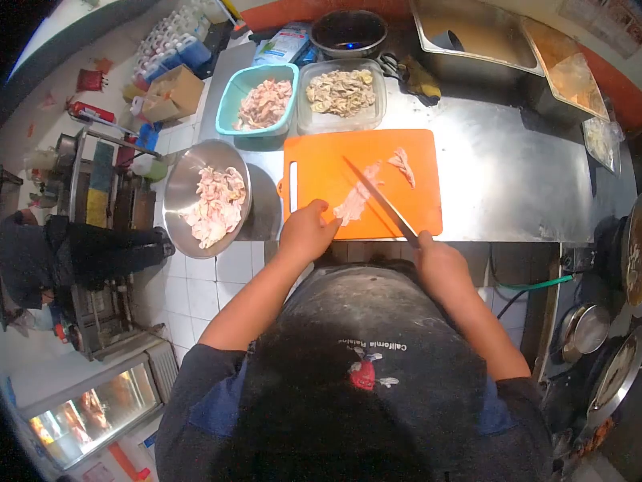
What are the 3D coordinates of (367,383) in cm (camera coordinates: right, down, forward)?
(4.2, 13.8, 20.7)

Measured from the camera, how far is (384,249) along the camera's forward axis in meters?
1.29

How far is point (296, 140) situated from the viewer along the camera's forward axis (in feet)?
1.80

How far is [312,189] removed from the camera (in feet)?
1.77

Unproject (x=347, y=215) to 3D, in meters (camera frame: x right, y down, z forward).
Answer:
(0.056, -0.054, 0.521)

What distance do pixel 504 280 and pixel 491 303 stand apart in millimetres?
159

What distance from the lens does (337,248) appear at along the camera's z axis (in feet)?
4.39

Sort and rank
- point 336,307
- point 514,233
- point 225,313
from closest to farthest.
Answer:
1. point 336,307
2. point 225,313
3. point 514,233

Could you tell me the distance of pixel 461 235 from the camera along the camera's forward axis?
18.44 inches

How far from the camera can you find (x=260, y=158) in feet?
1.96

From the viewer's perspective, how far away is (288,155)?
0.55m

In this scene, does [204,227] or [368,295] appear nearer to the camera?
[368,295]

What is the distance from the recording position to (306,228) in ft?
1.46

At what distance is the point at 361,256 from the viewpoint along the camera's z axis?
1331mm

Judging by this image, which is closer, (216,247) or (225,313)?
(225,313)

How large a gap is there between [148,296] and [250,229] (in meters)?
1.77

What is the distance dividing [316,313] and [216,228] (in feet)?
1.17

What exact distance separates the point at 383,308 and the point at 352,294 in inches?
2.27

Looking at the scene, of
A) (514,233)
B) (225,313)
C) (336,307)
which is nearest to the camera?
(336,307)

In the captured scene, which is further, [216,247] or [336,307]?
[216,247]

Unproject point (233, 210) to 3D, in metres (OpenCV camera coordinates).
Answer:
(-0.218, -0.074, 0.577)

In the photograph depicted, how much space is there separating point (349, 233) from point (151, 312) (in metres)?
2.04

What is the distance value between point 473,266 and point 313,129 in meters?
1.13
